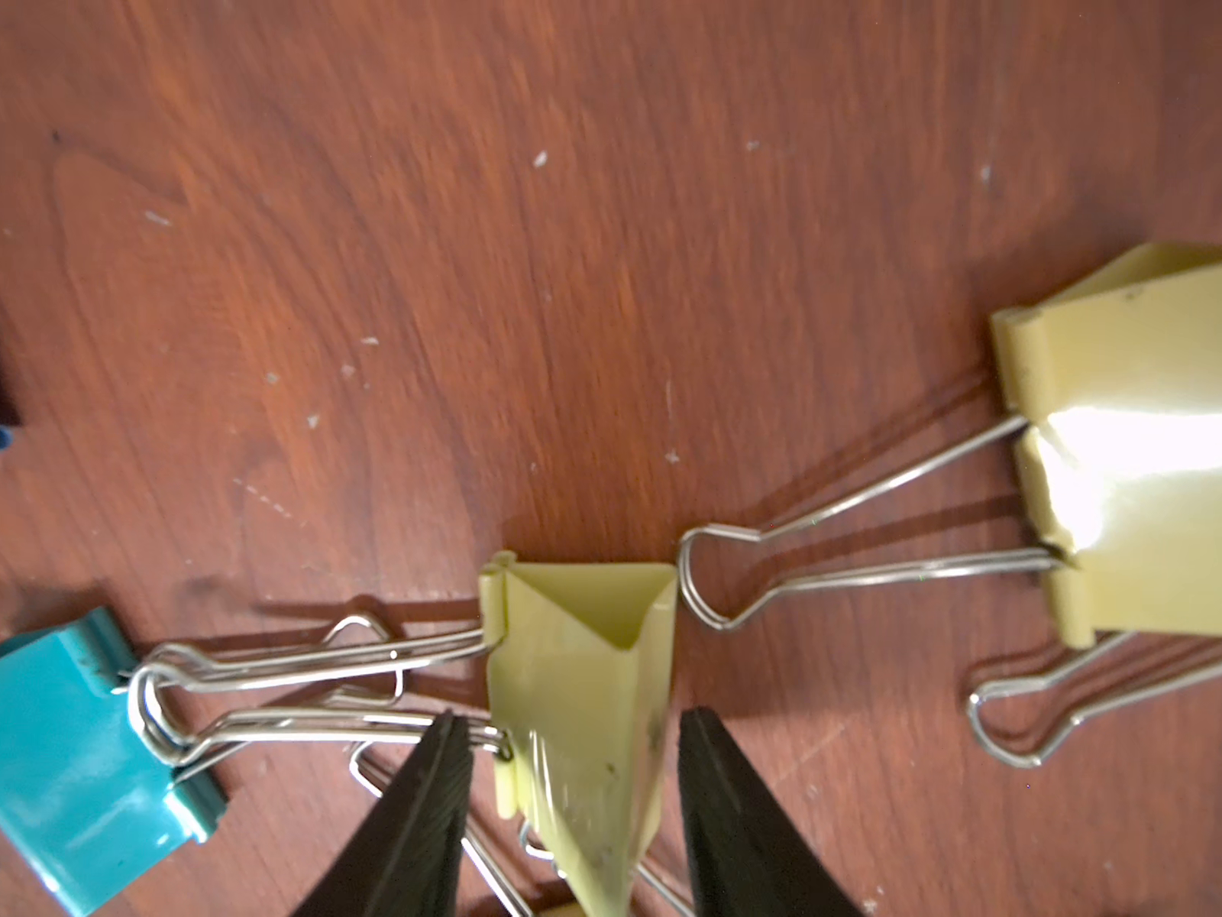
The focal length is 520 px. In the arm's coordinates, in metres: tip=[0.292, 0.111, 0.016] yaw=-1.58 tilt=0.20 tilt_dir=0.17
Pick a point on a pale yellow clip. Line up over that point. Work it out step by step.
Pale yellow clip: at (1149, 367)
Spot straight below the gripper: (583, 744)
Offset right in the picture ≈ 0.075 m
Offset up in the picture ≈ 0.066 m
Picture right, in the arm's axes = (cos(yaw), sin(yaw)) = (cos(-1.58), sin(-1.58)) = (-0.009, -1.000)
Picture up, in the arm's axes = (-sin(yaw), cos(yaw)) = (1.000, -0.009)
Move = offset right * picture right + offset up * picture up = 0.075 * (-0.009, -1.000) + 0.066 * (1.000, -0.009) = (0.065, -0.076) m
Goal = tip + move = (0.292, 0.111) + (0.065, -0.076) = (0.357, 0.035) m
Length of the move = sqrt(0.065^2 + (-0.076)^2) = 0.100 m
Already lined up (within 0.02 m)? 0.100 >= 0.02, so no
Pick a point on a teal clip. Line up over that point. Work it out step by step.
Teal clip: at (24, 724)
Spot straight below the gripper: (583, 744)
Offset right in the picture ≈ -0.104 m
Offset up in the picture ≈ 0.002 m
Picture right, in the arm's axes = (cos(yaw), sin(yaw)) = (cos(-1.58), sin(-1.58)) = (-0.009, -1.000)
Picture up, in the arm's axes = (-sin(yaw), cos(yaw)) = (1.000, -0.009)
Move = offset right * picture right + offset up * picture up = -0.104 * (-0.009, -1.000) + 0.002 * (1.000, -0.009) = (0.003, 0.104) m
Goal = tip + move = (0.292, 0.111) + (0.003, 0.104) = (0.295, 0.215) m
Length of the move = sqrt(0.003^2 + 0.104^2) = 0.104 m
Already lined up (within 0.02 m)? 0.104 >= 0.02, so no
